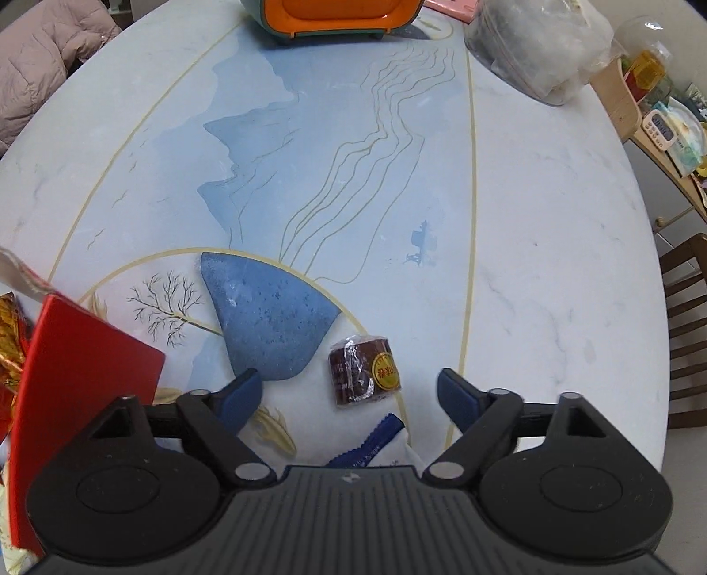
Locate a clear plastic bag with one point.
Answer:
[538, 44]

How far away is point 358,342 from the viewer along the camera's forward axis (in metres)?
0.168

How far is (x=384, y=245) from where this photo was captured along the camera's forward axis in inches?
8.47

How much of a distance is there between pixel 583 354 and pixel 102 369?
315 mm

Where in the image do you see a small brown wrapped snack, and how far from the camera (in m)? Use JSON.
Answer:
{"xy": [363, 370], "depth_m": 0.160}

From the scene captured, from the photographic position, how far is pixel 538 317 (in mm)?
222

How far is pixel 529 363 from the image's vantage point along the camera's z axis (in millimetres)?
208

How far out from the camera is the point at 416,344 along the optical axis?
197 millimetres

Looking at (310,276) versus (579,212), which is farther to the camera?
(579,212)

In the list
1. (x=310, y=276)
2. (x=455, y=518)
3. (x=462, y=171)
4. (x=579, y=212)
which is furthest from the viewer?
(x=579, y=212)

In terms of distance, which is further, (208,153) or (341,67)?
(341,67)

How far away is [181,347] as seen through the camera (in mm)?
170

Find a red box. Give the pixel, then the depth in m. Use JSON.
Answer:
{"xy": [84, 376], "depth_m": 0.086}

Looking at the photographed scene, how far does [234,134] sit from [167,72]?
136mm

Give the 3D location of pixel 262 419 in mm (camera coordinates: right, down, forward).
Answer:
(-48, 68, 167)

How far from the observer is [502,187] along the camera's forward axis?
0.258 metres

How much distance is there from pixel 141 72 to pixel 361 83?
0.760 feet

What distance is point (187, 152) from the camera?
0.211 m

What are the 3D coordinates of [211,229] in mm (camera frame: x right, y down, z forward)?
(-88, -42, 196)

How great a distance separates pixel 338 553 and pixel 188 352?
6.28 inches
